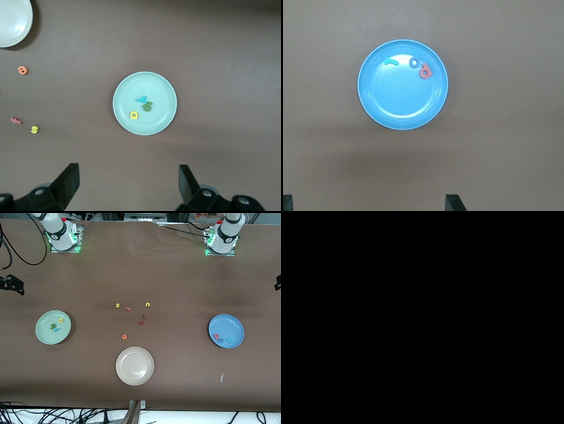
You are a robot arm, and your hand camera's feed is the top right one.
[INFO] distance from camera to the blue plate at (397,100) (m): 0.583
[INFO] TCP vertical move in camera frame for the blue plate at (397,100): up
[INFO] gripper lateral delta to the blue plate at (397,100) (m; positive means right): 0.036
